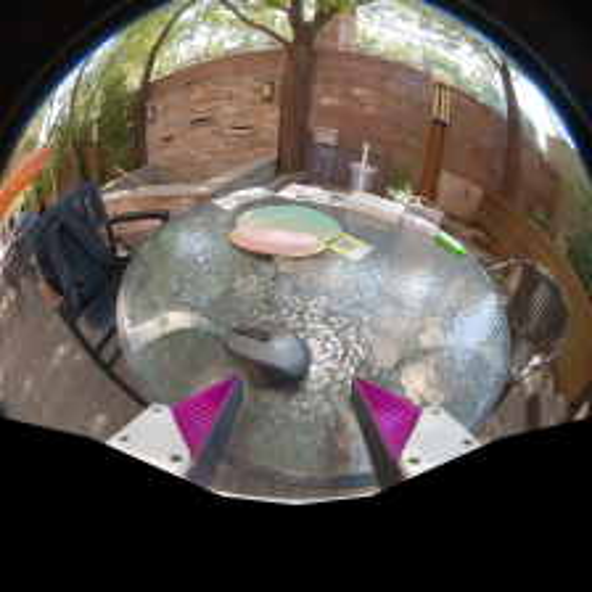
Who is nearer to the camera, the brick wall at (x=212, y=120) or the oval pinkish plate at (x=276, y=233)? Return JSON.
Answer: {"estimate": "oval pinkish plate"}
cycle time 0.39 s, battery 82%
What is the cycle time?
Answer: The cycle time is 0.39 s.
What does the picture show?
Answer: A gripper with magenta fingers reaches toward a computer mouse on a round glass patio table, with chairs, trees and walls around it.
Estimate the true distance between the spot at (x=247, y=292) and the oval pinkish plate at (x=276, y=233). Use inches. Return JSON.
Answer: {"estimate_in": 5.2}
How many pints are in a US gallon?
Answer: There are 8 pints in a US gallon.
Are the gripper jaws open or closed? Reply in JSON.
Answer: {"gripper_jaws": "open"}
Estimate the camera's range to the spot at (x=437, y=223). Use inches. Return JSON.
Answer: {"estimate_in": 62.6}
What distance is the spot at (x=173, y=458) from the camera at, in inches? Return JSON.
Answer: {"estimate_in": 2.4}
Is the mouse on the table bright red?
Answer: No, it's dark grey.
